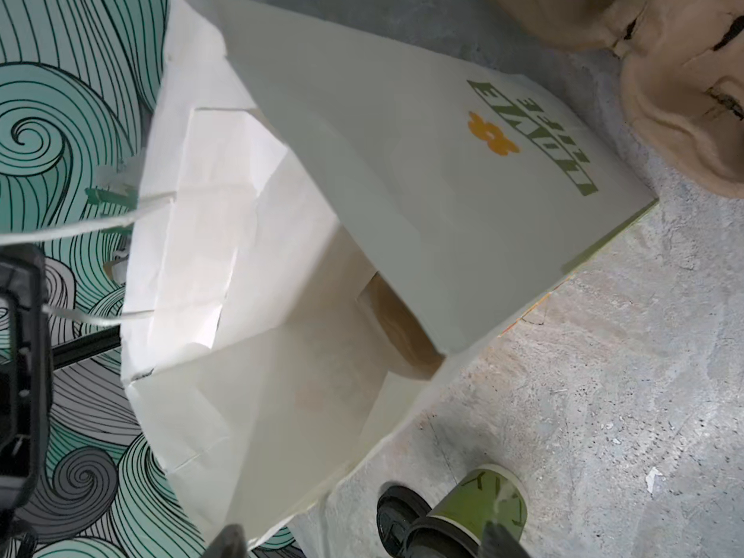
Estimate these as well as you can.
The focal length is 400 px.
Coming at the brown pulp carrier located at [731, 59] from the side opposite the gripper: is that from the right or left in the image?
right
If the picture were mirrored top-to-bottom, would the low black lid located at [396, 516] then sit nearer the bottom edge than the brown pulp carrier located at [731, 59]?
no
Reading this photo right to left, which comes first, the low black lid located at [396, 516] or the brown pulp carrier located at [731, 59]?
the brown pulp carrier
